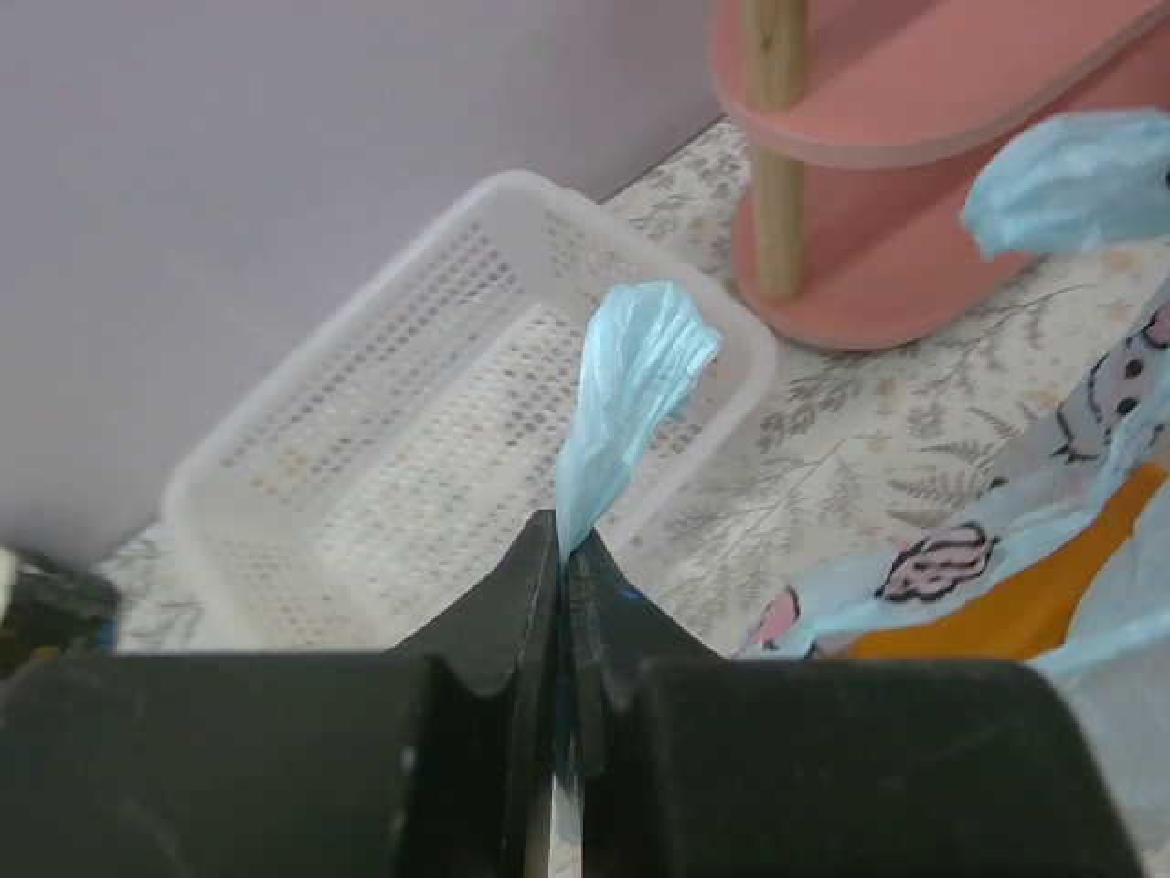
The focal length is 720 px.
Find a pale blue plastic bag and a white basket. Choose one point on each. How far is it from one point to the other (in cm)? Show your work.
Pale blue plastic bag: pixel (1079, 183), depth ≈ 18.3 cm
White basket: pixel (384, 467), depth ≈ 55.9 cm
Gap across the image ≈ 28.9 cm
Depth gap = 55.9 - 18.3 = 37.6 cm
Straight-line distance = sqrt(gap across the image^2 + depth gap^2) = sqrt(28.9^2 + 37.6^2) = 47.4 cm
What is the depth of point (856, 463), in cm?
46.7
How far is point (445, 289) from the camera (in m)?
0.531
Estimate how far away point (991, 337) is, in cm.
47.6
